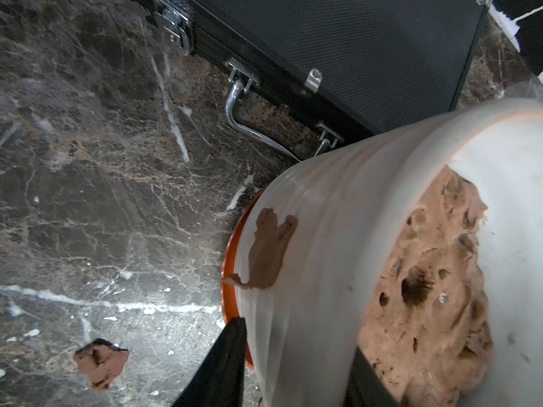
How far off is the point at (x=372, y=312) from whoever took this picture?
4.7 in

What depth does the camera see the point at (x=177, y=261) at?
8.2 in

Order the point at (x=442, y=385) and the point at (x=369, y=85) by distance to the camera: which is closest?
The point at (x=442, y=385)

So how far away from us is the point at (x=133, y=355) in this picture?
8.0 in

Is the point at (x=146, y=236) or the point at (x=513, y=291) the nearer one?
The point at (x=513, y=291)

